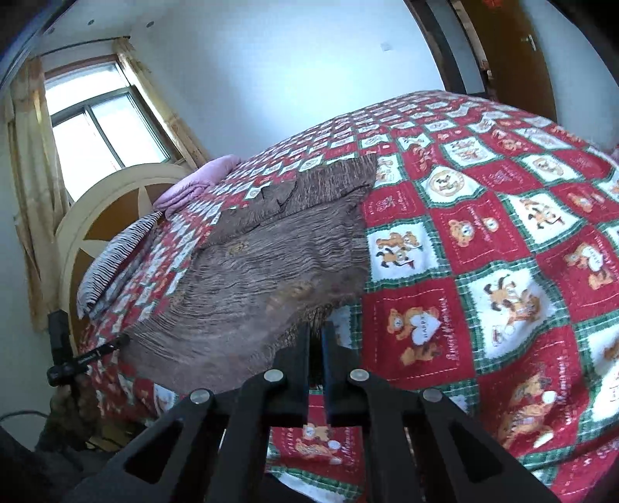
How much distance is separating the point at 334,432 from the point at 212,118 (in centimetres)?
272.3

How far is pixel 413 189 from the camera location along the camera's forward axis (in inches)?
12.08

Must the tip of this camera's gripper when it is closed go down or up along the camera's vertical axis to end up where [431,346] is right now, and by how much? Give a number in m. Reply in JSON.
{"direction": "down", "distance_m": 0.029}

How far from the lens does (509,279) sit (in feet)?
0.501

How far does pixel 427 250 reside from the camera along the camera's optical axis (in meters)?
0.223

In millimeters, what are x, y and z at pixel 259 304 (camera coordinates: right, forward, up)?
(-63, 281, -47)

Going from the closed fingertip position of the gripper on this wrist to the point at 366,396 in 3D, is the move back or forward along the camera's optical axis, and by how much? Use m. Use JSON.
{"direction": "back", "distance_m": 0.065}

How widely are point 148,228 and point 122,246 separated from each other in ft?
0.591

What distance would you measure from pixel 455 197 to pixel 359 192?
0.147 meters

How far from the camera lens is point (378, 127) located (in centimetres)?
64.5

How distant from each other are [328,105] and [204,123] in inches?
51.89

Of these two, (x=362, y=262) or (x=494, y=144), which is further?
(x=494, y=144)

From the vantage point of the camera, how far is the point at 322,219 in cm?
34.9

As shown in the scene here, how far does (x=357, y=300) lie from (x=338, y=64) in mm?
2366

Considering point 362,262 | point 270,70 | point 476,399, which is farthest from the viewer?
point 270,70

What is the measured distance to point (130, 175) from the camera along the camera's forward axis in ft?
3.900

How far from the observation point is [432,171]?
304 mm

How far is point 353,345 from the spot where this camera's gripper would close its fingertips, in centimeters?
8.4

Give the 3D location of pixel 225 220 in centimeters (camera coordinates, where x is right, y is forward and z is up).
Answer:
(-22.6, 58.7, 11.9)

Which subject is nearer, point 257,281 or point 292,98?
point 257,281

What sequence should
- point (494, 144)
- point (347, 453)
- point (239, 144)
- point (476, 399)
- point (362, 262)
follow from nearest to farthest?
point (476, 399) < point (347, 453) < point (362, 262) < point (494, 144) < point (239, 144)

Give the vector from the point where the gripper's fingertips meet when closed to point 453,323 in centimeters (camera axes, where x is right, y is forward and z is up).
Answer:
(11.7, 3.8, -1.1)

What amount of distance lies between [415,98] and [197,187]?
1250 millimetres

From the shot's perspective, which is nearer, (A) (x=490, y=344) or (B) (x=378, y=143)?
(A) (x=490, y=344)

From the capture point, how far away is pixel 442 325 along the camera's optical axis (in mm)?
173

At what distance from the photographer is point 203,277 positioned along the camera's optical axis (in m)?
0.414

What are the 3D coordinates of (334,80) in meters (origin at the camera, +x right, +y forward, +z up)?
(0.209, 1.727, 1.742)
